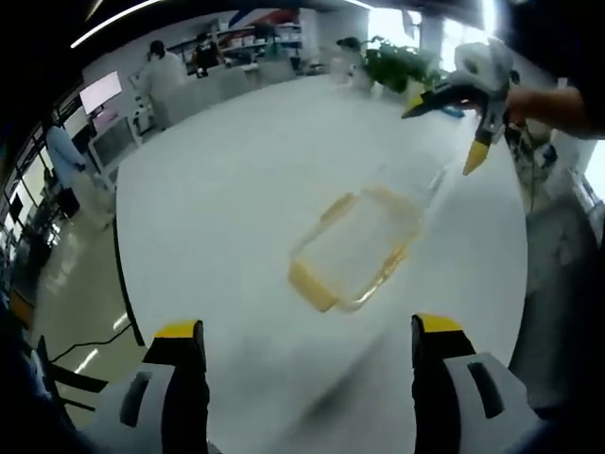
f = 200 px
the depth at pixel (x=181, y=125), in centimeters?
Around 67.0cm.

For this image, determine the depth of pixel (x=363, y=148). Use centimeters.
Around 41.0cm.

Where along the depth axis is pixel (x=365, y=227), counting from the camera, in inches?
Around 10.9in.

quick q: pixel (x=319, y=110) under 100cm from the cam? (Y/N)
Y.

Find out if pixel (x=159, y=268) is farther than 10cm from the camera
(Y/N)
Y.

